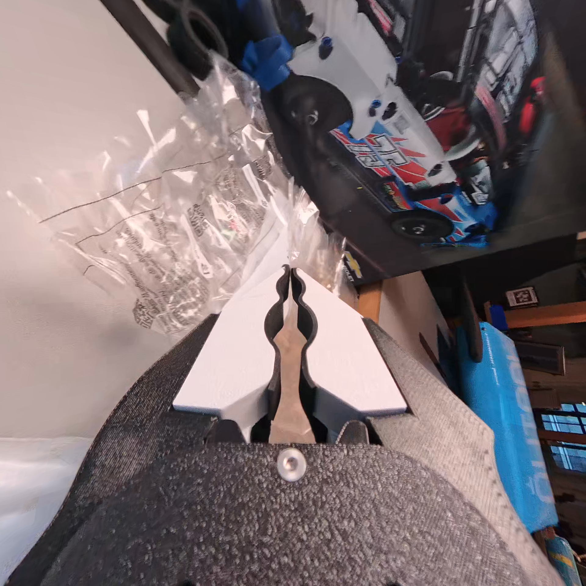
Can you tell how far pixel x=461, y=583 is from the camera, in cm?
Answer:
Its depth is about 3.7 cm.
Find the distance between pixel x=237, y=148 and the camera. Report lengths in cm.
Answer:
Around 18.7 cm.
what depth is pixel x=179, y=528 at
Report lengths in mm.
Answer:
It's 41 mm away.
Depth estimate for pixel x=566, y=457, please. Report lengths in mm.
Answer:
The camera is 3978 mm from pixel x=566, y=457.
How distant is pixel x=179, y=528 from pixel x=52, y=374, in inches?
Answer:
About 4.4 in.
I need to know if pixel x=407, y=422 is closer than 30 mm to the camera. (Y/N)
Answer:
N.
